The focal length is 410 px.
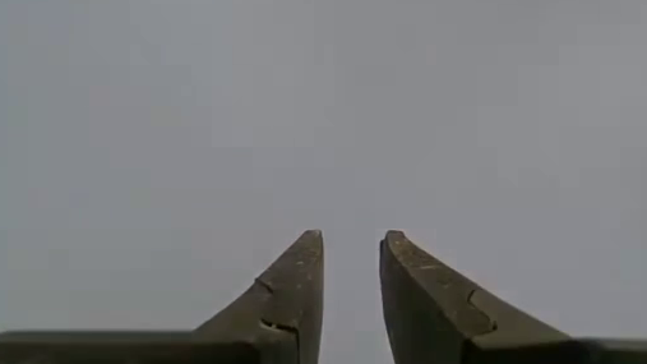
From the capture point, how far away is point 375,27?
30.1 centimetres

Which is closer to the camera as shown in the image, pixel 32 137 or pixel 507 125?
pixel 32 137

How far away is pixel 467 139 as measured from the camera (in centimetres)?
27.1

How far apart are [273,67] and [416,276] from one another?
0.226 m

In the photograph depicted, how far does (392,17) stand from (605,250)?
8.31 inches

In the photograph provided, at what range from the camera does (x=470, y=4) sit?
1.056ft

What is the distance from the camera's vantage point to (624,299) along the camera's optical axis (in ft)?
0.785

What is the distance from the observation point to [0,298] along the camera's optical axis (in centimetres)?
20.0

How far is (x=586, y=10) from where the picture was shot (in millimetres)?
335

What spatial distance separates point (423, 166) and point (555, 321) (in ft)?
0.370

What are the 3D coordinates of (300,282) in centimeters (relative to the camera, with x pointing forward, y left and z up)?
(7.3, 0.4, -1.8)

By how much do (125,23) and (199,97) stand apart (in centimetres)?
8.0

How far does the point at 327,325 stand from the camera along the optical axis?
0.214 m

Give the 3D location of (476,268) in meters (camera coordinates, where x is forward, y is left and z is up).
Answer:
(0.236, -0.087, -0.049)

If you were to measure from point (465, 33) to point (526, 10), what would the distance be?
63 mm

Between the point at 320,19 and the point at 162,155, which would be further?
the point at 320,19

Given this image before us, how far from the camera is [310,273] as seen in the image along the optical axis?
3.03 inches

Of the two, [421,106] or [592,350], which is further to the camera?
[421,106]

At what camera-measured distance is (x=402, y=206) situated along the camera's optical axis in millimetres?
247

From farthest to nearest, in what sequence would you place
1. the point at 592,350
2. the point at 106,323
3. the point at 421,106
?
1. the point at 421,106
2. the point at 106,323
3. the point at 592,350

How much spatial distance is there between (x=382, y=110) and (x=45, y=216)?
8.15 inches

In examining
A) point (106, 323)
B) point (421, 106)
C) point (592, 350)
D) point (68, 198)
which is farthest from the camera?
point (421, 106)

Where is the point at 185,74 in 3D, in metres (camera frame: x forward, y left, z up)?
(0.265, 0.090, 0.070)
